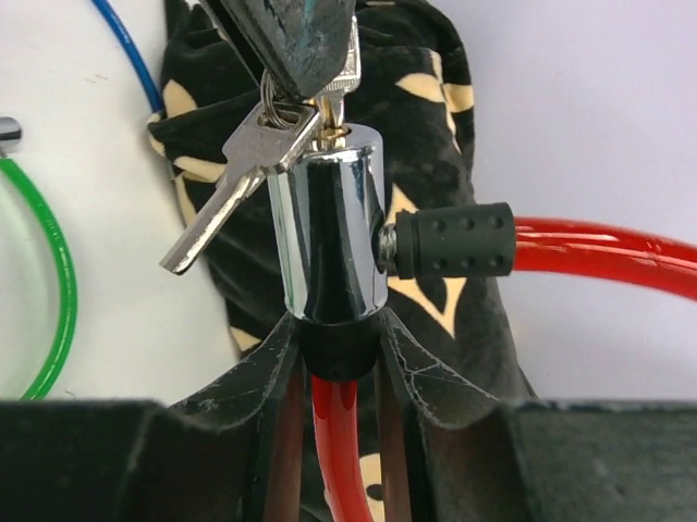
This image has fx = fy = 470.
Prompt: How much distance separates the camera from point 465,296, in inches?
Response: 19.2 in or so.

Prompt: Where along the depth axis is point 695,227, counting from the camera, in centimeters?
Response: Around 54.4 cm.

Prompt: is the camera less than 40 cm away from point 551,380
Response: no

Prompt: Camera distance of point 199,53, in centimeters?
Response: Roughly 50.2 cm.

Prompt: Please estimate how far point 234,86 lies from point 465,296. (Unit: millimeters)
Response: I'd say 319 mm.

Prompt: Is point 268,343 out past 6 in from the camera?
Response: no

